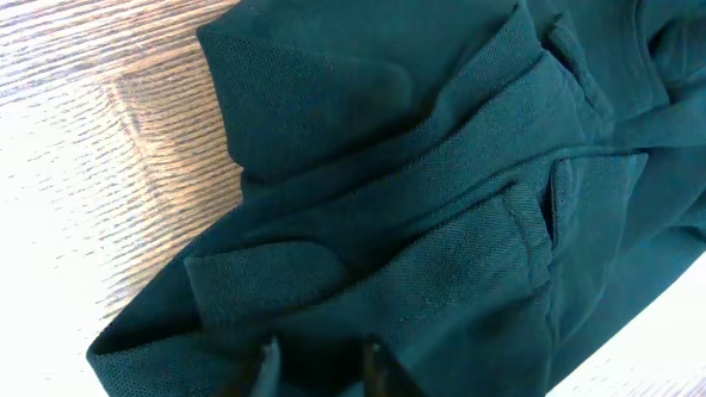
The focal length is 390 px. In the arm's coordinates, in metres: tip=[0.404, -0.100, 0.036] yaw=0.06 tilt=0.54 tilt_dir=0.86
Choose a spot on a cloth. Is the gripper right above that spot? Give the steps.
Cloth: at (465, 135)
Going straight down, the gripper lands at: (303, 333)
Error right in the picture ≈ 0.051 m
Error up in the picture ≈ 0.057 m
Picture right, in the arm's axes = (cos(yaw), sin(yaw)) = (cos(0.06), sin(0.06)) = (0.998, 0.060)
Picture up, in the arm's axes = (-sin(yaw), cos(yaw)) = (-0.060, 0.998)
Move = error right · picture right + error up · picture up = 0.051 · (0.998, 0.060) + 0.057 · (-0.060, 0.998) = (0.047, 0.060) m
Goal = tip + move = (0.404, -0.100) + (0.047, 0.060) = (0.451, -0.040) m
Length of the move = √(0.047² + 0.060²) = 0.076 m
Lined up (within 0.02 m)? 0.076 ≥ 0.02, so no
